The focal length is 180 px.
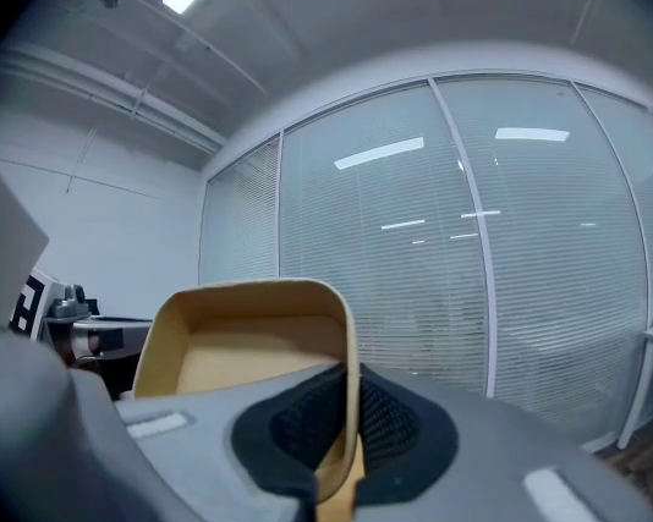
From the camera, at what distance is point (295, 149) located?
121.8cm

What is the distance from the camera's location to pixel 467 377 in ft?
1.882

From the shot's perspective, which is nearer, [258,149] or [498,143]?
[498,143]

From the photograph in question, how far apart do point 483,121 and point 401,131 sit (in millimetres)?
454

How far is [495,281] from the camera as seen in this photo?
1.869ft

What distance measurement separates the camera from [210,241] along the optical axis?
1.596m

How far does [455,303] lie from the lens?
651 mm

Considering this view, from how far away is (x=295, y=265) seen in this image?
108.2 cm

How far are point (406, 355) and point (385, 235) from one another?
57.0 centimetres

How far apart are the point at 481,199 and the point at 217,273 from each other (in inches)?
73.21

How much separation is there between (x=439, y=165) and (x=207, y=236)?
1.910m

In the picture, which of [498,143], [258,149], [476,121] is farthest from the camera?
[258,149]

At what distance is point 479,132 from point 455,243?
624 mm

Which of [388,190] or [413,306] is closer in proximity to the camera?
[413,306]

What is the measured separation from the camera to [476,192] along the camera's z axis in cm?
64.1

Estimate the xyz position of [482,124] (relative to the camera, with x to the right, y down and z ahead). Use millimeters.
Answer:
(771, -735, 630)

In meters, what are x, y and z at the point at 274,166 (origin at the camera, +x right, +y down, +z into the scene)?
(-0.394, -0.691, 1.291)

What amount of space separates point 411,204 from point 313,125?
3.095ft

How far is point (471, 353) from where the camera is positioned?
585mm

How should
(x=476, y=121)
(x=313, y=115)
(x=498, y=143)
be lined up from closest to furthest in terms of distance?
(x=498, y=143) → (x=476, y=121) → (x=313, y=115)

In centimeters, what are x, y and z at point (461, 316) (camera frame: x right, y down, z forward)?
(56.3, 23.1, 63.2)

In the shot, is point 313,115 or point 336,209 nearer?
point 336,209

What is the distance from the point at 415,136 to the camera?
814 millimetres
